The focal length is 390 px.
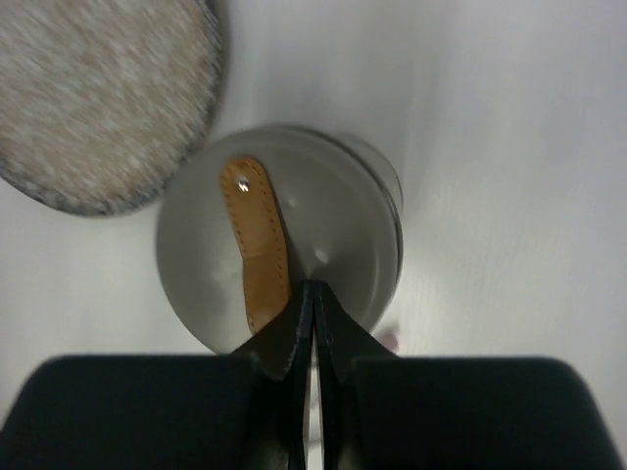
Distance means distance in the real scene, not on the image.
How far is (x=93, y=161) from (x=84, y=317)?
169 mm

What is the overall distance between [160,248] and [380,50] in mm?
209

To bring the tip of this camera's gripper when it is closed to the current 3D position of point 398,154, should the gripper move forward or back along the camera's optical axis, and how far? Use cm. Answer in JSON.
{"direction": "forward", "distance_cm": 13.9}

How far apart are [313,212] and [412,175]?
16.4cm

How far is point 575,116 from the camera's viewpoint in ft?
0.840

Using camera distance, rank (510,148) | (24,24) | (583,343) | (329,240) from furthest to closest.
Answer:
1. (24,24)
2. (583,343)
3. (510,148)
4. (329,240)

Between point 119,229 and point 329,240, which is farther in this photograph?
point 119,229

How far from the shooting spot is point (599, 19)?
0.240 meters

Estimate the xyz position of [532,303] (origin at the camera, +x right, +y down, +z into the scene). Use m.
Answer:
(0.165, 0.049, 0.292)

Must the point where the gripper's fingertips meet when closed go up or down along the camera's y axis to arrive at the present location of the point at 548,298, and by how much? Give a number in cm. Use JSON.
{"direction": "down", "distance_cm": 2.5}

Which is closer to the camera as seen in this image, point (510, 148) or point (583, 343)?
point (510, 148)

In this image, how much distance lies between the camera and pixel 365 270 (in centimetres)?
14.6

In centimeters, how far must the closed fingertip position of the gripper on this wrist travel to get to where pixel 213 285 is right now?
4.5

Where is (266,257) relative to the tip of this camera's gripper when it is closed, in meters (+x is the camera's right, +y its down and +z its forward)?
(-0.018, -0.012, 0.002)

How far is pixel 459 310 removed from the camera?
306 millimetres

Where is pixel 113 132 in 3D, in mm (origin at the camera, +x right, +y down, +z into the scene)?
(-177, -92, 330)

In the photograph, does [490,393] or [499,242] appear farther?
[499,242]

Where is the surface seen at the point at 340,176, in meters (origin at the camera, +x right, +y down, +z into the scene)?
(0.009, -0.023, 0.143)

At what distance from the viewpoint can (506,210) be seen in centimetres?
28.0

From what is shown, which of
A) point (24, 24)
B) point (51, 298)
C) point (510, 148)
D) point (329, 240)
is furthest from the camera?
point (51, 298)

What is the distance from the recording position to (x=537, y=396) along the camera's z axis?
3.1 centimetres

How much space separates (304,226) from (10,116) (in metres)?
0.358

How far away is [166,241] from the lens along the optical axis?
167 millimetres

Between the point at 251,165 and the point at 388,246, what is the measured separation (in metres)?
0.060

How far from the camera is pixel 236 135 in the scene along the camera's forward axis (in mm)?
151

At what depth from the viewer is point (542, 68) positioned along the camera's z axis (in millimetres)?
254

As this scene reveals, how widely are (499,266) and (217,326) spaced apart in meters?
0.221
